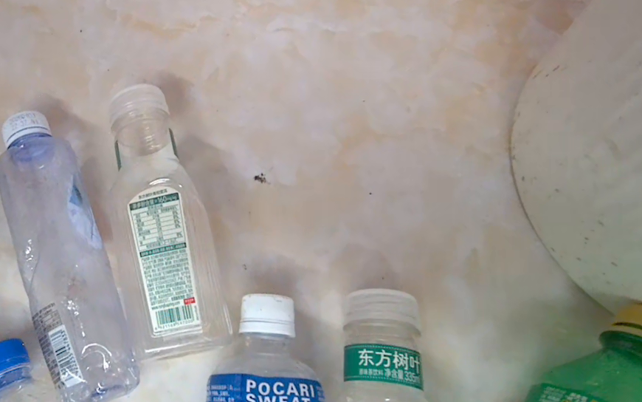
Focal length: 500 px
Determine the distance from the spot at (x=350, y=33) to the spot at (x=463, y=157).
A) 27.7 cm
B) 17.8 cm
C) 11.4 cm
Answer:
C
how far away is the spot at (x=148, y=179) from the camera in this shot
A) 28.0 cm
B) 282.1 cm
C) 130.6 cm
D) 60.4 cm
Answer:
A
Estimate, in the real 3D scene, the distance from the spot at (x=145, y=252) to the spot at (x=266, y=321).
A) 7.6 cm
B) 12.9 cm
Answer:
A
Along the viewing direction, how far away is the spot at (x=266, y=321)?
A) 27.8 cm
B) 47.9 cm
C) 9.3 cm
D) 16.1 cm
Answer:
A
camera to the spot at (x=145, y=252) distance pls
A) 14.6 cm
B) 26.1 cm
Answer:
B
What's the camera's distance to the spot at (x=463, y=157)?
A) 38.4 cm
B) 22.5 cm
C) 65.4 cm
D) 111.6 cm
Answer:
A
